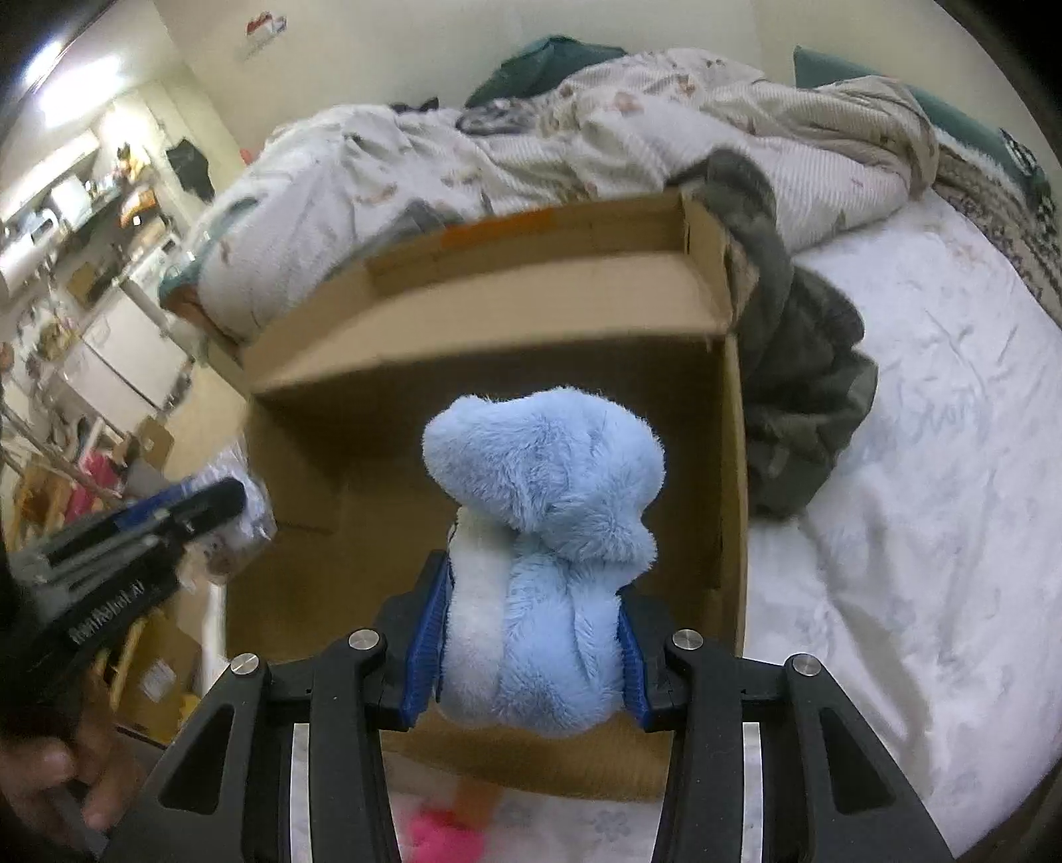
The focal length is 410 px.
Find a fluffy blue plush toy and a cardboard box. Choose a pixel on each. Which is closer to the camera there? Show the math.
Fluffy blue plush toy: pixel (555, 477), depth ≈ 9.9 cm
Cardboard box: pixel (614, 301), depth ≈ 18.8 cm
Compare the depths: 9.9 < 18.8
Closer: fluffy blue plush toy
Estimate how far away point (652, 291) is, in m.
0.190
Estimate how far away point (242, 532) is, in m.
0.157
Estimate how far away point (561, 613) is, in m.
0.095
